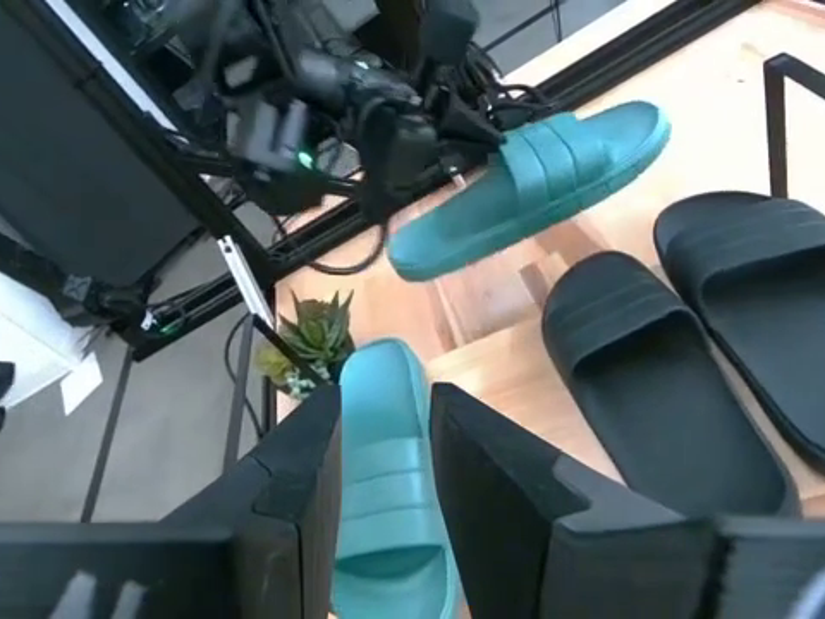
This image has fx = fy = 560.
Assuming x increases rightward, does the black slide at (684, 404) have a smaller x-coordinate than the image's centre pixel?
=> No.
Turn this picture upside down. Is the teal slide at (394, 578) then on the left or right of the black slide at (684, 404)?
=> Right.
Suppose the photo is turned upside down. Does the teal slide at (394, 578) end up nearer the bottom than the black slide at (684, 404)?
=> No.
